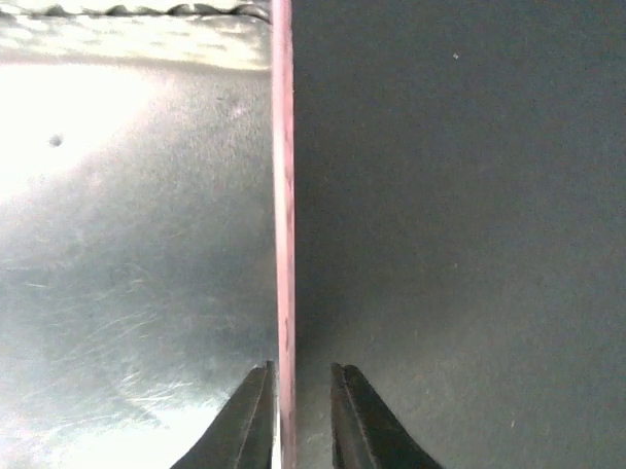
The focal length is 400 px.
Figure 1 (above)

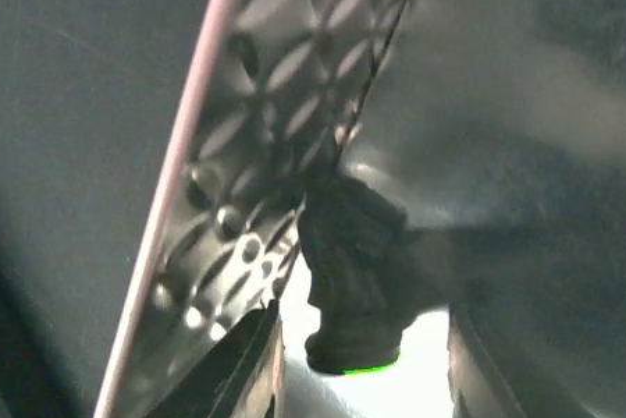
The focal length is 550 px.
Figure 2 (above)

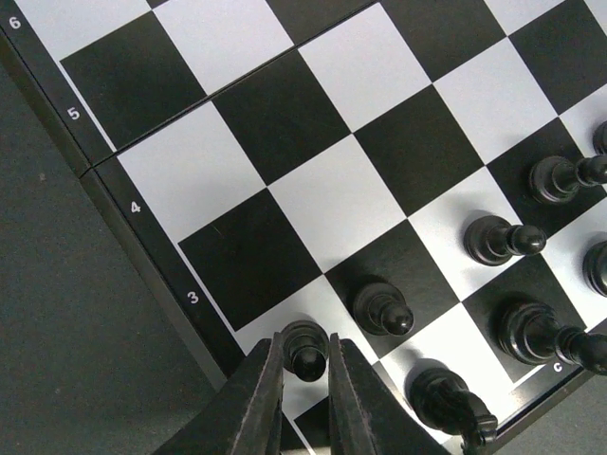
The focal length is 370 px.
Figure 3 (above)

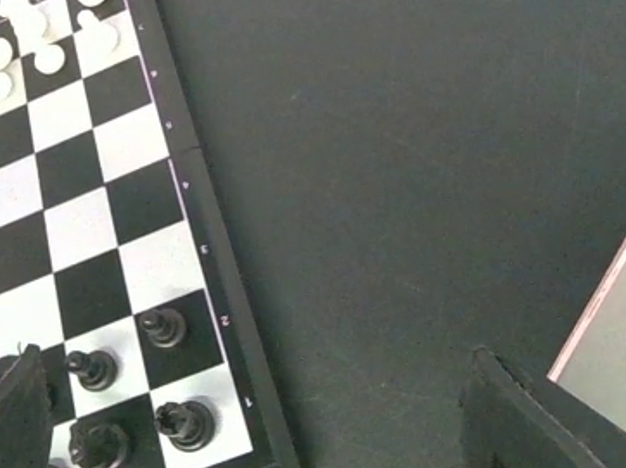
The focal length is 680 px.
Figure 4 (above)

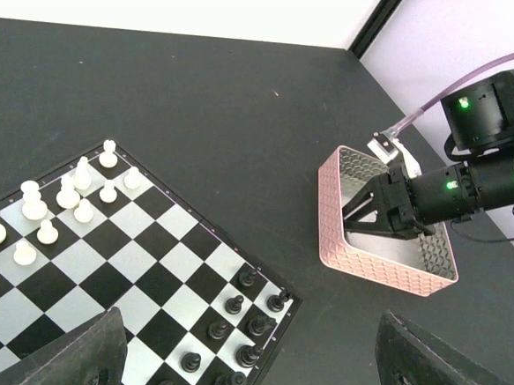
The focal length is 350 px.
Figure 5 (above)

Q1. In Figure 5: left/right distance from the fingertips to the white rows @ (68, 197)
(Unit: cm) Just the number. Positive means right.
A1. -17.1

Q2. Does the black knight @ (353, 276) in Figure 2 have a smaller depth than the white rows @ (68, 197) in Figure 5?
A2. Yes.

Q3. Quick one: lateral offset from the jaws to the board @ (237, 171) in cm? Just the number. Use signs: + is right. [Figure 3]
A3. -2.1

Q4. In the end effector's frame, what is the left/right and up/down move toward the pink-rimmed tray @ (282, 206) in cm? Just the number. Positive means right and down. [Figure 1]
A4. [-0.6, -3.1]

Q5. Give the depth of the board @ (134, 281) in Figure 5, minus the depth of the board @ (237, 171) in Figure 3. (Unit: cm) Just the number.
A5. 19.4

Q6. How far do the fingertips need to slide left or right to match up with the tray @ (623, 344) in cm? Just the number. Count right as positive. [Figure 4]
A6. 12.9

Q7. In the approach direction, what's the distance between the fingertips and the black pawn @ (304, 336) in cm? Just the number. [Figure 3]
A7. 1.1

